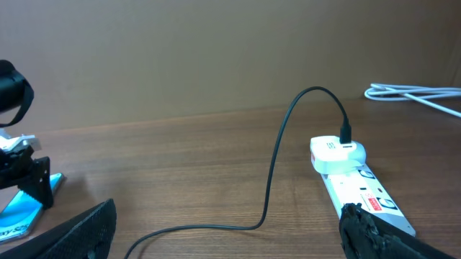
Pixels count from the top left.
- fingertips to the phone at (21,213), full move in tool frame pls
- Left by 329 mm, down by 204 mm and forward by 204 mm
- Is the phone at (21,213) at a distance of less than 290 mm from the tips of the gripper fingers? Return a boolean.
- False
